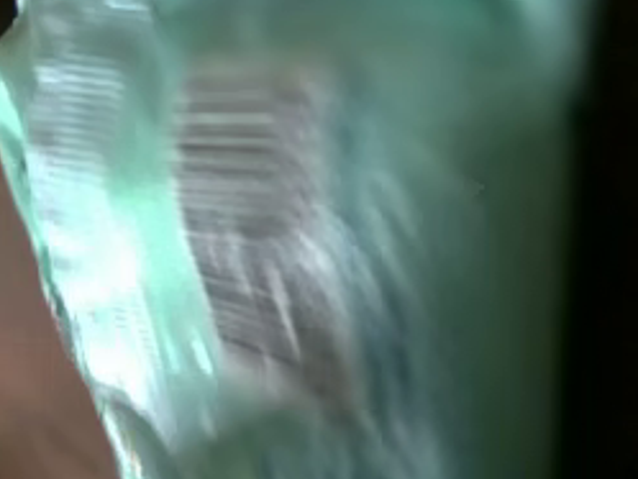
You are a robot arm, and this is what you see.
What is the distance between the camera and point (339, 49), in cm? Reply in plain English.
The distance from the camera to point (339, 49) is 6.3 cm.
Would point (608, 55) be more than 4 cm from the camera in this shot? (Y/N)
Y
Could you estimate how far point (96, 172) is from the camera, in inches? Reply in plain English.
Point (96, 172) has a depth from the camera of 3.1 in.
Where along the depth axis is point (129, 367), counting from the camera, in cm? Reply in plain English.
The distance from the camera to point (129, 367) is 8.2 cm.
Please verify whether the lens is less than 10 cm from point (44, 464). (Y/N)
N
